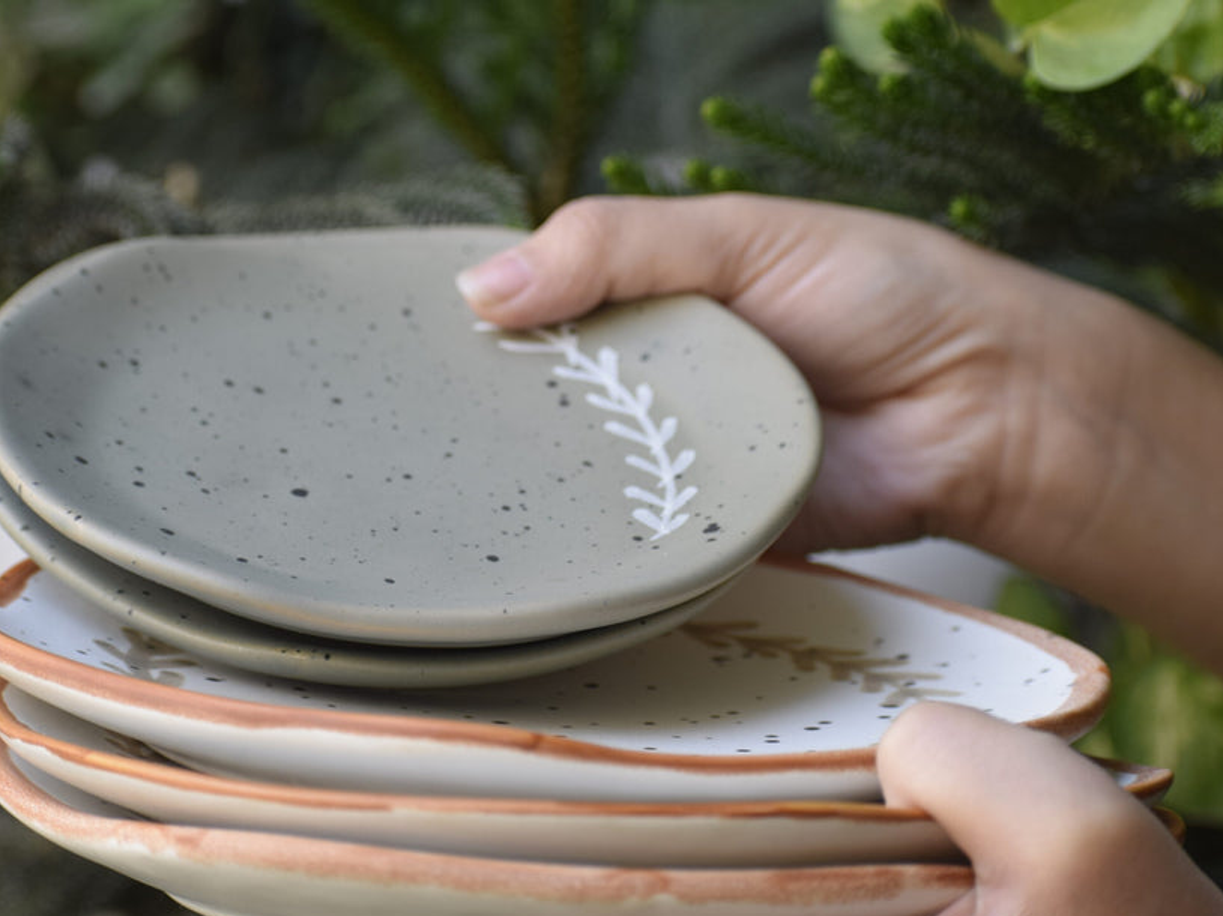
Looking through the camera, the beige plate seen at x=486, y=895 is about 266 millimeters away.
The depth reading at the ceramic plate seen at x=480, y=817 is 270 millimeters.
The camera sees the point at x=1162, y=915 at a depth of 297 millimeters.
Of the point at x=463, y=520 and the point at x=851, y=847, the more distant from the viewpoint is the point at x=463, y=520.
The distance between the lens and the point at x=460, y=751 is 278 millimeters.
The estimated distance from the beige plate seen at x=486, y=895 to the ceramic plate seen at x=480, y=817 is 13 millimeters.
